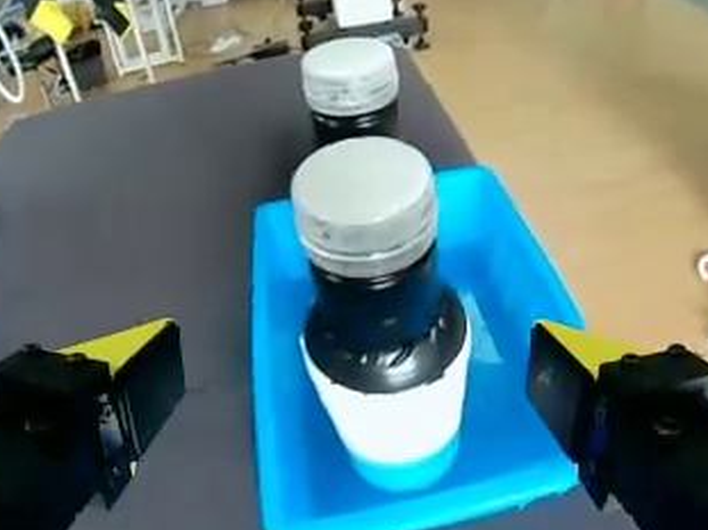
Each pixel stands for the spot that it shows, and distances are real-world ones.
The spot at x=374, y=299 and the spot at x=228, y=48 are 2.9 metres apart.
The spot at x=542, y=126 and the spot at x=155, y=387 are 1.9 metres apart.
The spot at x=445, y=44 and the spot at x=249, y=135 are 2.2 metres apart.
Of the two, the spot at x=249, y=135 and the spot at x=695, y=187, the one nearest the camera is the spot at x=249, y=135.
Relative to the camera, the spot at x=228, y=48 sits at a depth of 2.7 metres.
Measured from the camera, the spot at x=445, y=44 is 2.4 metres away.
